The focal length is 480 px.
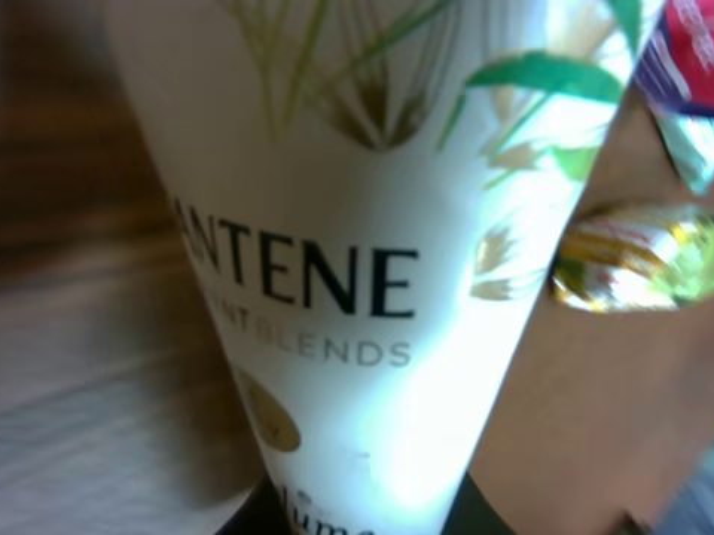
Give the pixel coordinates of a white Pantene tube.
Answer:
(371, 297)

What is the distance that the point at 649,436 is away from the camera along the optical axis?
15.53 inches

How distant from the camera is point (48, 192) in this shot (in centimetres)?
11.4

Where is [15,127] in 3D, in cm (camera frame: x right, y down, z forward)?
(-7.6, -3.1, 10.8)

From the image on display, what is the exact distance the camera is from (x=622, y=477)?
1.220 ft

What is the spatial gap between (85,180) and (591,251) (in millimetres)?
224

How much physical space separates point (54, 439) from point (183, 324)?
1.64 inches

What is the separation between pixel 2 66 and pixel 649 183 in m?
0.345

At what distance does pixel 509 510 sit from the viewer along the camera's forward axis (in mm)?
271

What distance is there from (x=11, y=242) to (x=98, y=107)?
0.124 ft

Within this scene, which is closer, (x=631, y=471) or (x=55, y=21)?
(x=55, y=21)

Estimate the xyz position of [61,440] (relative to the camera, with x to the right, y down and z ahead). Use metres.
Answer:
(-0.076, 0.044, 0.124)

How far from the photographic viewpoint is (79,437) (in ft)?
0.416

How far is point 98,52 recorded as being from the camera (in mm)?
116

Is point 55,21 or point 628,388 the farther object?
point 628,388

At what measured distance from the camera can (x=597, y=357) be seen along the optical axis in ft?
1.011

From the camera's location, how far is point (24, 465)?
0.120 m

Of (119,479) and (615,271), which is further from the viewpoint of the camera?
(615,271)
